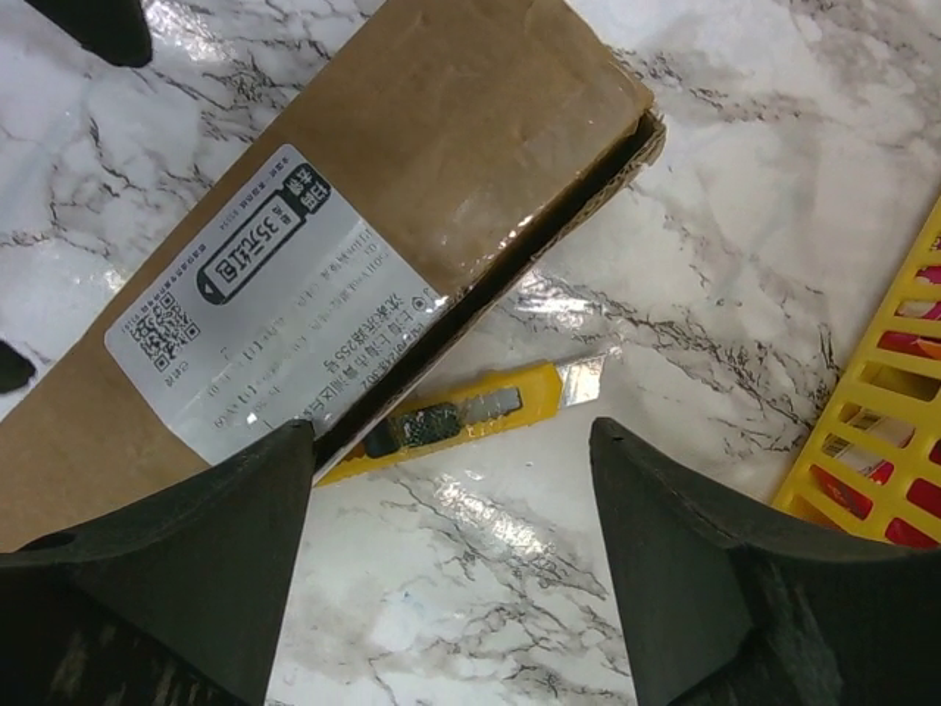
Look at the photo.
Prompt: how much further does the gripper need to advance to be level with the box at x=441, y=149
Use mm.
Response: The box at x=441, y=149 is 55 mm ahead.

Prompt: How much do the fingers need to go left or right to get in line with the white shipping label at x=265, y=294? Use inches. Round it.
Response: Roughly 2 in to the left.

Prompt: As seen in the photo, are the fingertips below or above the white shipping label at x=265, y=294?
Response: In the photo, the fingertips are below the white shipping label at x=265, y=294.

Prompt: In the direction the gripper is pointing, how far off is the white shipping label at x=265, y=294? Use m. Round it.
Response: Around 0.03 m to go.

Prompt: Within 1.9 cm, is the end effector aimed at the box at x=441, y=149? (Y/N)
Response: N.

